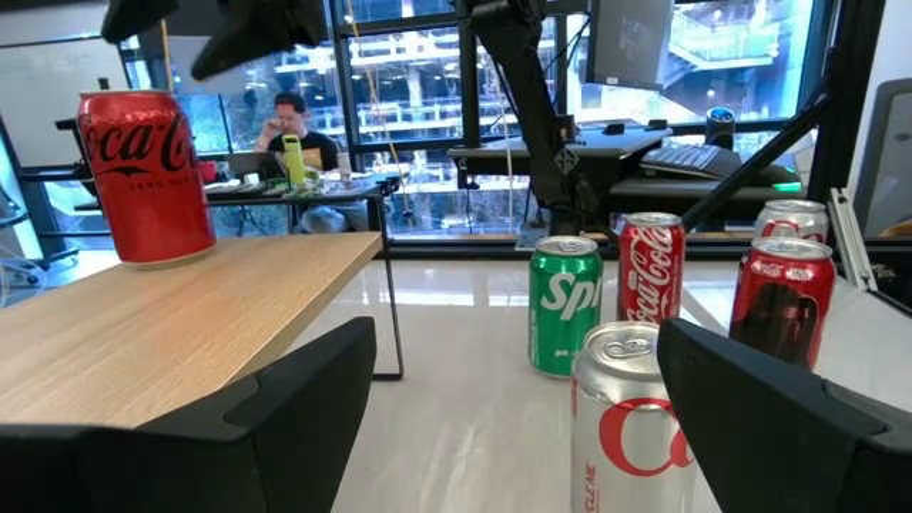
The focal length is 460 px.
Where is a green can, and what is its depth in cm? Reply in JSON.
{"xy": [565, 268], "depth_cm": 38.4}
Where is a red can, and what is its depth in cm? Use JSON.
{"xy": [134, 128], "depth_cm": 29.3}
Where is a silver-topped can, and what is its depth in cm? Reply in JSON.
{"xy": [793, 218], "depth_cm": 47.9}
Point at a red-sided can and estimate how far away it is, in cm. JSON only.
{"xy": [650, 264], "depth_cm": 46.1}
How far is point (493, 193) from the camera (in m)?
1.32
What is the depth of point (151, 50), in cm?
319.3
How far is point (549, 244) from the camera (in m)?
0.41
